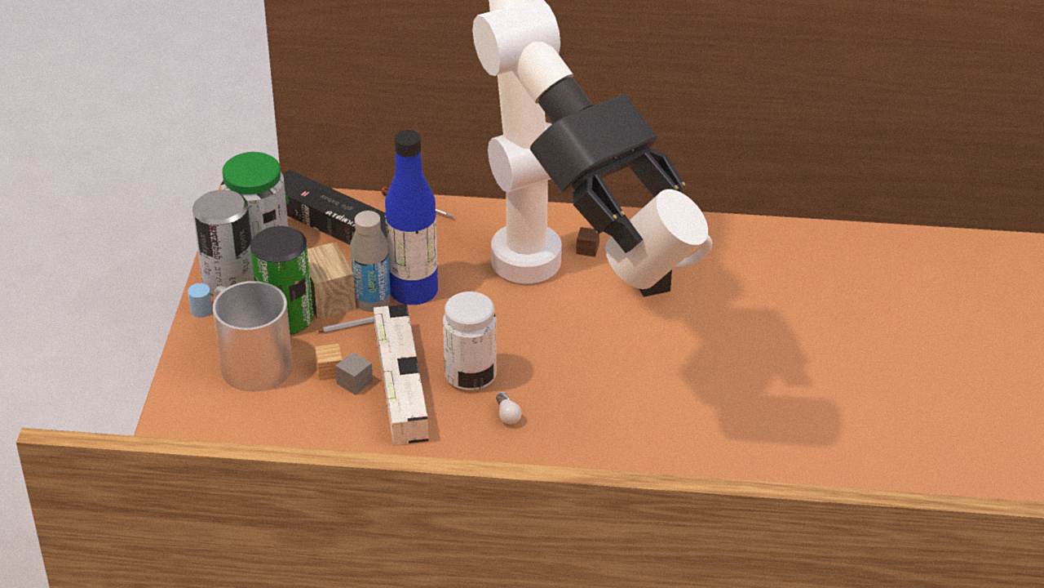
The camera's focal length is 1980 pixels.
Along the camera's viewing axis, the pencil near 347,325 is 8 ft out.
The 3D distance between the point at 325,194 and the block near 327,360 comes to 1 ft.
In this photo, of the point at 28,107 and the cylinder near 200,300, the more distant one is the point at 28,107.
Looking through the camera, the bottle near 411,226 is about 8 ft away.
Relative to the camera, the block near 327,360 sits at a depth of 8 ft.
